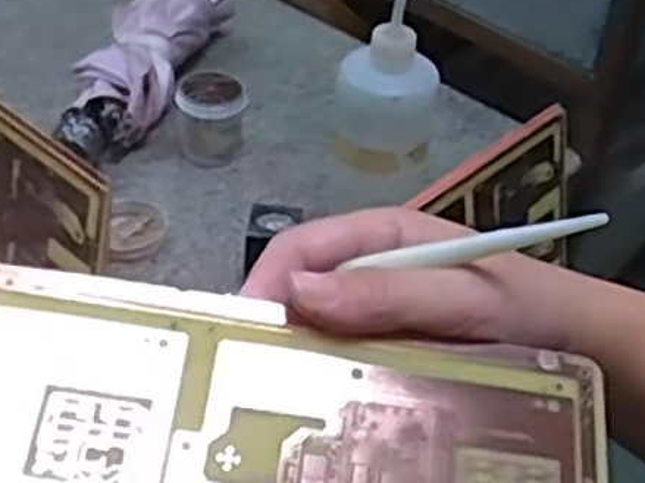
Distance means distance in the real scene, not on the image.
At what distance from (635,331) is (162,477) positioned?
0.558 feet

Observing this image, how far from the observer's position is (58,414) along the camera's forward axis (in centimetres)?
28.5

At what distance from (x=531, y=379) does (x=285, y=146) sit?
0.545 metres

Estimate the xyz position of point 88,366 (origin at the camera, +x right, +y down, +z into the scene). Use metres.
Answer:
(-0.069, 0.036, 0.293)

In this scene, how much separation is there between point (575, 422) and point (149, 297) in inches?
5.42

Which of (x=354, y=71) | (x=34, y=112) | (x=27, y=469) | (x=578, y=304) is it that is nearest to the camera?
(x=27, y=469)

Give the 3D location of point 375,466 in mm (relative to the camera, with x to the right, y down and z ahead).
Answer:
(16, 65, 290)

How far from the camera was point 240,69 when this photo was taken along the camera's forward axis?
36.58 inches

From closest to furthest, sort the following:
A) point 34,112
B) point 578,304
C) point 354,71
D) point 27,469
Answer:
point 27,469 → point 578,304 → point 354,71 → point 34,112

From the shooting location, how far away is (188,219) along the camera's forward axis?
750 mm

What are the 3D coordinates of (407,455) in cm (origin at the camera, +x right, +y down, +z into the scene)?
(2.5, 6.3, 29.2)

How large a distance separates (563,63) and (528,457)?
61.4 centimetres

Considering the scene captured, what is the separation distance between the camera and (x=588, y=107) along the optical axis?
87.8 centimetres

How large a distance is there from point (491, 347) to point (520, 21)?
59.9 centimetres

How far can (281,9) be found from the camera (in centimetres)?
103.1

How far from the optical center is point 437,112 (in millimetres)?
891

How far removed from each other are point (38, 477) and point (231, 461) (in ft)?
0.173

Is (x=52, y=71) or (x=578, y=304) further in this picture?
(x=52, y=71)

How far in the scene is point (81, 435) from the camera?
0.284m

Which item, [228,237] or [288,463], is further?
[228,237]

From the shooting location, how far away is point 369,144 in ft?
2.280

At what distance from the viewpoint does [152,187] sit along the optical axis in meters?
0.771

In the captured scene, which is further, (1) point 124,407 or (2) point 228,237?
(2) point 228,237
